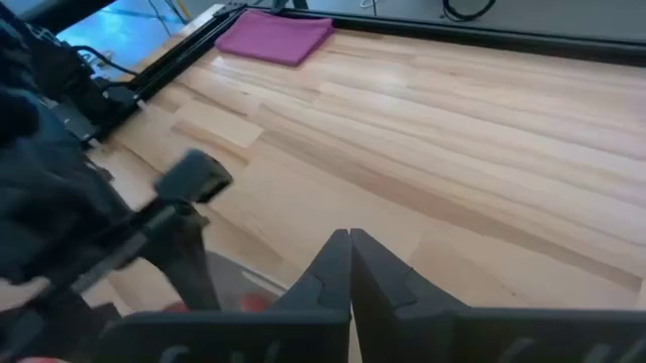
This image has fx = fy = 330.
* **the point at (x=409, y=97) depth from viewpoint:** 429 mm
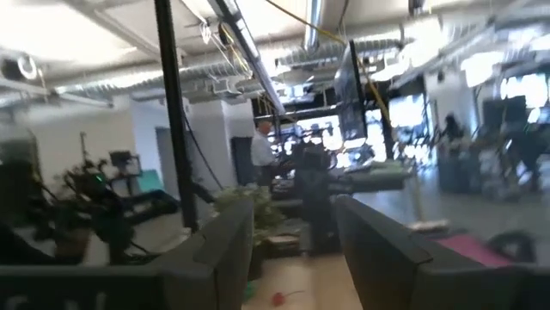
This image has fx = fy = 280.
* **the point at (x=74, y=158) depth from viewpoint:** 4339 mm
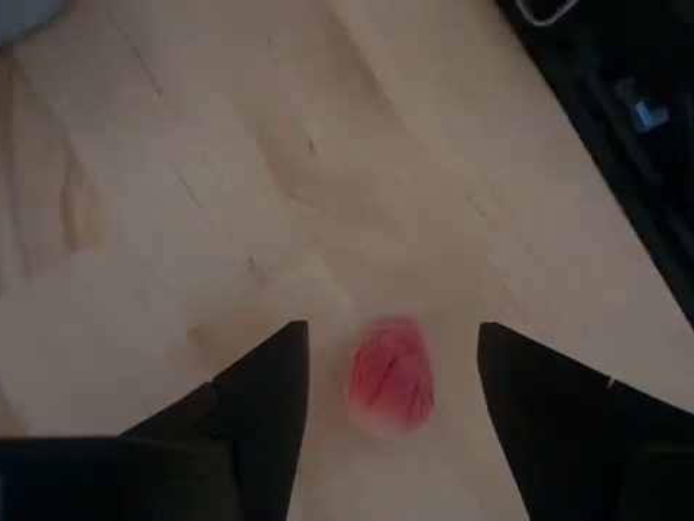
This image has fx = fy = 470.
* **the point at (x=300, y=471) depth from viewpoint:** 140 mm
